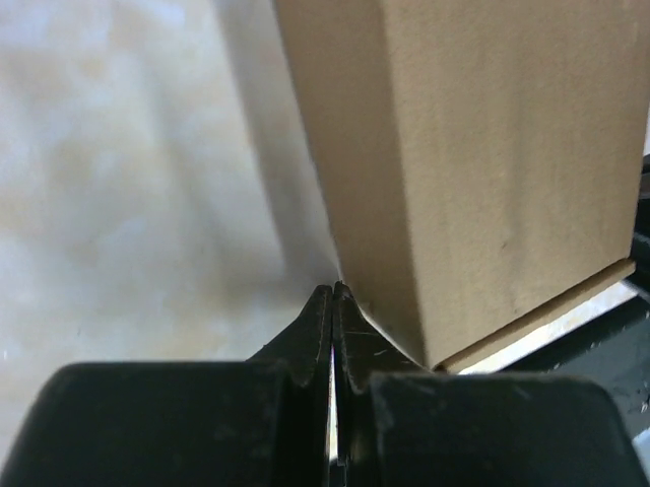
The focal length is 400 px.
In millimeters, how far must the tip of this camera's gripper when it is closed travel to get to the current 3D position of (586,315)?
180

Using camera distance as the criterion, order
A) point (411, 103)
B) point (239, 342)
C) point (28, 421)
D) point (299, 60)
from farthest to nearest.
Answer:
point (239, 342)
point (299, 60)
point (411, 103)
point (28, 421)

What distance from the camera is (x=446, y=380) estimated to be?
0.03 meters

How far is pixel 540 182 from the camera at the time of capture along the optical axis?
0.370 ft

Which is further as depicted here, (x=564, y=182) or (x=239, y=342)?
(x=239, y=342)

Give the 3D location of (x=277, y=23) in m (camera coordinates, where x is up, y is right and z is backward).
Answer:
(0.065, -0.015, -0.116)

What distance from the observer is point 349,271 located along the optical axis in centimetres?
14.4

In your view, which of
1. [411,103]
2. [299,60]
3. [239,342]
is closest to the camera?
[411,103]

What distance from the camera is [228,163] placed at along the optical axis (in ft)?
0.40

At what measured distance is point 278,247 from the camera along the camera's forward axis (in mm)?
138

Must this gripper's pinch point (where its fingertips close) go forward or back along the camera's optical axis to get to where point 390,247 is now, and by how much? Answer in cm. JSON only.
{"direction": "back", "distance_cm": 3.8}

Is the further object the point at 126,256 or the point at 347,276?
the point at 347,276

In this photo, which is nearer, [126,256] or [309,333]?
[309,333]

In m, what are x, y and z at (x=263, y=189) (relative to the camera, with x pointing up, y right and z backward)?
(0.018, -0.022, -0.130)

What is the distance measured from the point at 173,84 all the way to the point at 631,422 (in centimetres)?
37.4

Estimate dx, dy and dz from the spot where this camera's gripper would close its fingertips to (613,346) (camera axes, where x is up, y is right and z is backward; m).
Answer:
(-0.048, 0.186, -0.109)

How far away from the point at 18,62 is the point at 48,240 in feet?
0.15

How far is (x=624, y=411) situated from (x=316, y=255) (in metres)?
0.28

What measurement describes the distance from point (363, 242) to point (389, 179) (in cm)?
3.1

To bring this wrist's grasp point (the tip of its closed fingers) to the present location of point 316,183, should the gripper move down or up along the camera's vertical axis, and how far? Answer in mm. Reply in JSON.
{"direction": "up", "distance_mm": 40}

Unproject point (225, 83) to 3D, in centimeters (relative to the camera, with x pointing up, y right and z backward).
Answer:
(4.7, -3.0, -11.5)

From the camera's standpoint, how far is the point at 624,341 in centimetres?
26.3

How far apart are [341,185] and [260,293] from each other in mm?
49

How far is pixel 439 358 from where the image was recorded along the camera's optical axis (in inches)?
4.68

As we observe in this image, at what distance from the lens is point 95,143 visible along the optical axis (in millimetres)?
106

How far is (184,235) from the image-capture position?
124mm

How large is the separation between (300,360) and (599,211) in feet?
0.36
